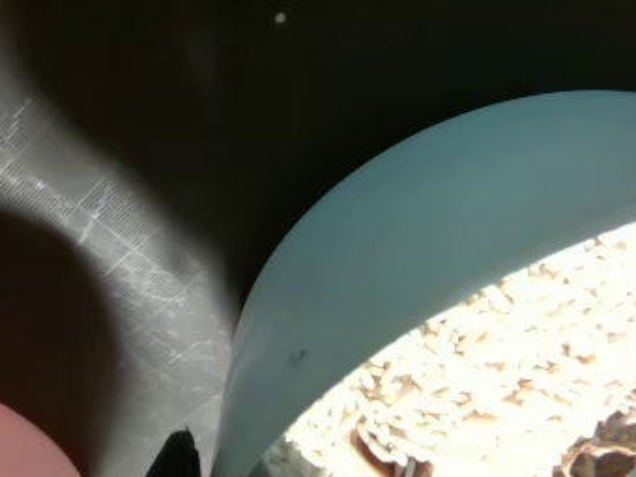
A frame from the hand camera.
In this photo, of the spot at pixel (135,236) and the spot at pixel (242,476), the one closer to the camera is the spot at pixel (242,476).
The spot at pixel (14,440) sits 9.9 centimeters from the camera.
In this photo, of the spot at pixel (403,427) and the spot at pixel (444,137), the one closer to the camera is the spot at pixel (444,137).
